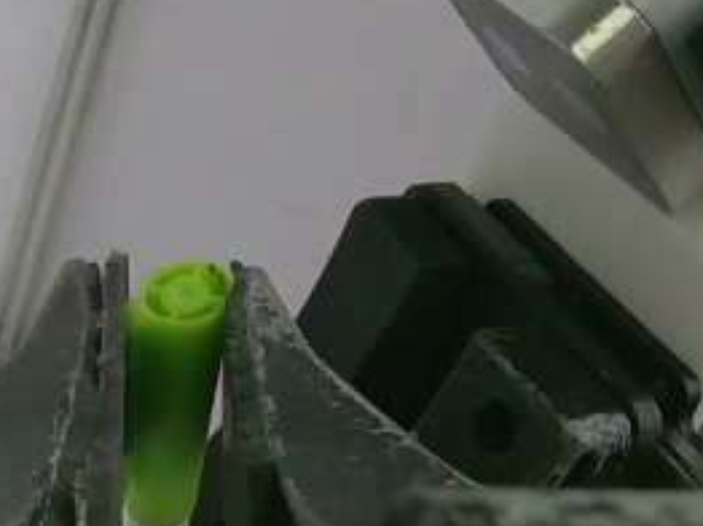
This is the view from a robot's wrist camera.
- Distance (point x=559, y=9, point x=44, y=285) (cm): 94.0
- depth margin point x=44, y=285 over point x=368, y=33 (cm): 20.8
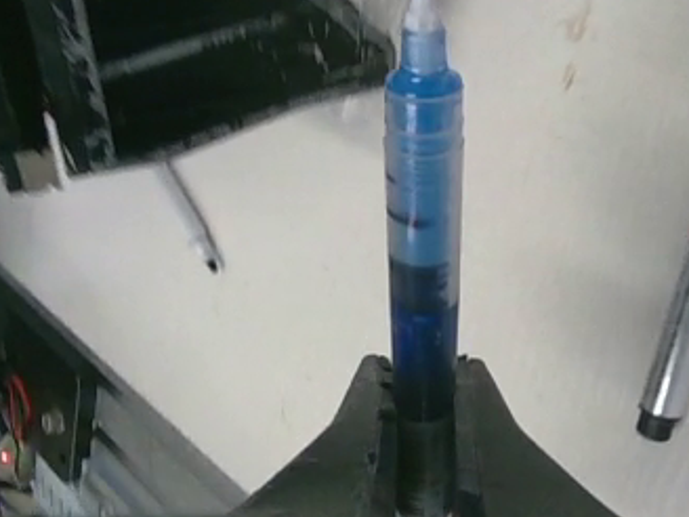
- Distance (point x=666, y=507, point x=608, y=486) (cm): 1.7
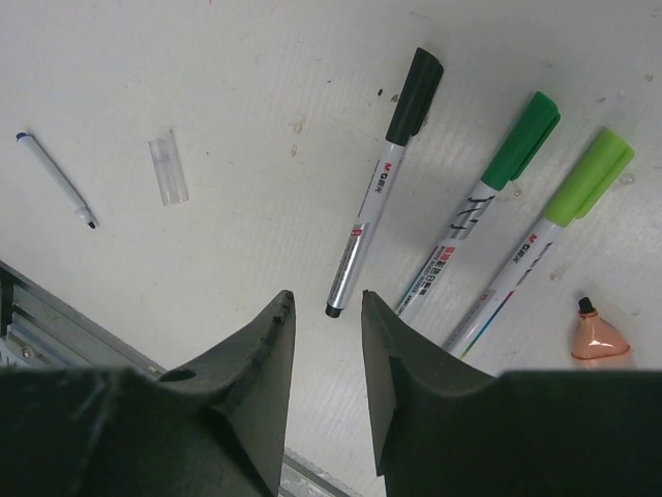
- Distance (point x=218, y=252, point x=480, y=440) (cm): 23.1
